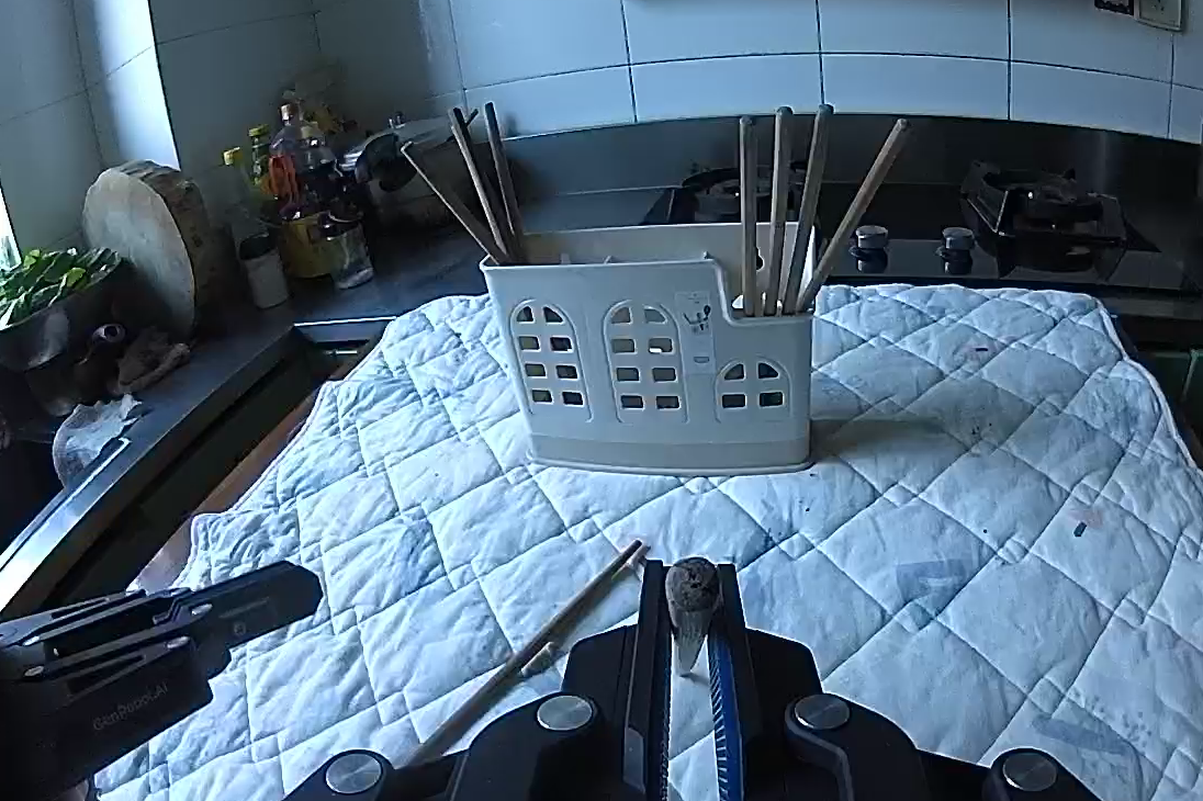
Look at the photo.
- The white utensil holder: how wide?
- 7 in.
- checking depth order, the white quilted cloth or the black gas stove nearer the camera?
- The white quilted cloth.
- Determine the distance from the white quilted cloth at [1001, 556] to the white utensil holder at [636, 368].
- 9 in.
